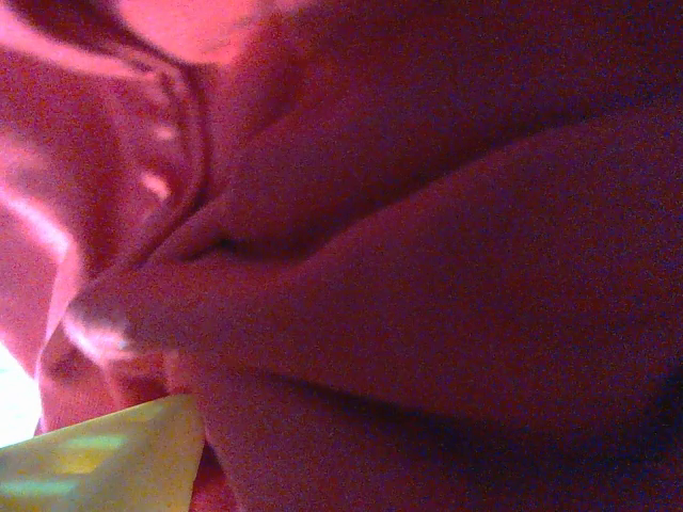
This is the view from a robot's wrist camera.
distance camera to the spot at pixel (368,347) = 6.6 cm
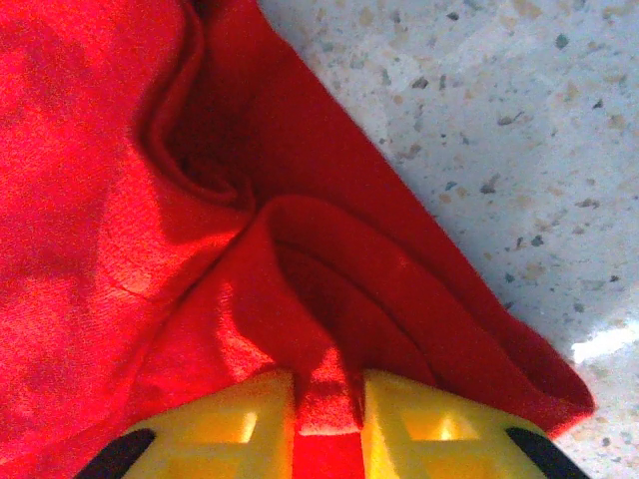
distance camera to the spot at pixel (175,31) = 7.0 cm
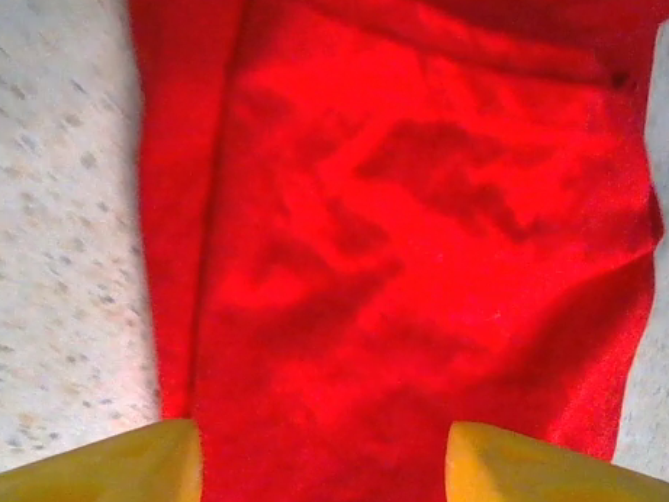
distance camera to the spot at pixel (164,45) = 15.0 cm
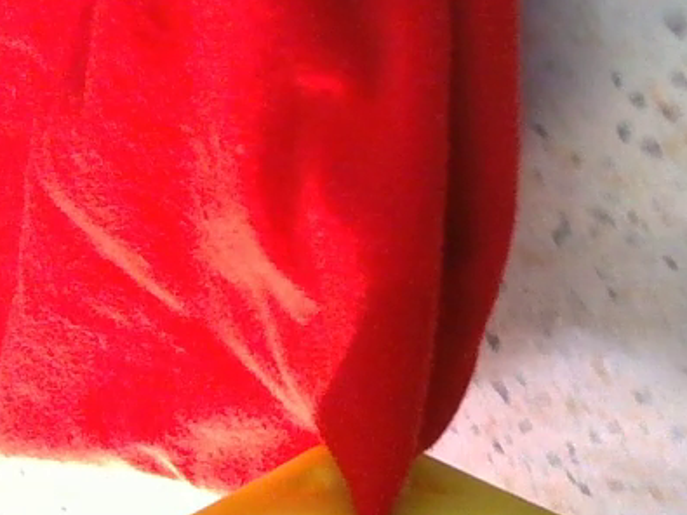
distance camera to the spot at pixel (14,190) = 15.1 cm
